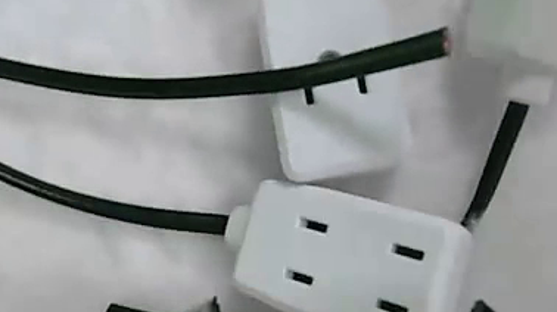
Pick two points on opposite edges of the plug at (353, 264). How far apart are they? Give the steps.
Actual size ≈ 5.0 cm
Edge pixels: (227, 233), (459, 291)
Size in the image = √((459 - 227)² + (291 - 233)²) = 239 px
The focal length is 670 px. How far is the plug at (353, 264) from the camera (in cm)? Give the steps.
Depth = focal length × actual size / size in the image = 670 × 5.0 / 239 = 14.0 cm
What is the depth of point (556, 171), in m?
0.150
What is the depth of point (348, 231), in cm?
13.0
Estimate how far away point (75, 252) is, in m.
0.159
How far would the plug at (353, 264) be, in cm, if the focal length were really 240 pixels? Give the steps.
Depth = focal length × actual size / size in the image = 240 × 5.0 / 239 = 5.0 cm
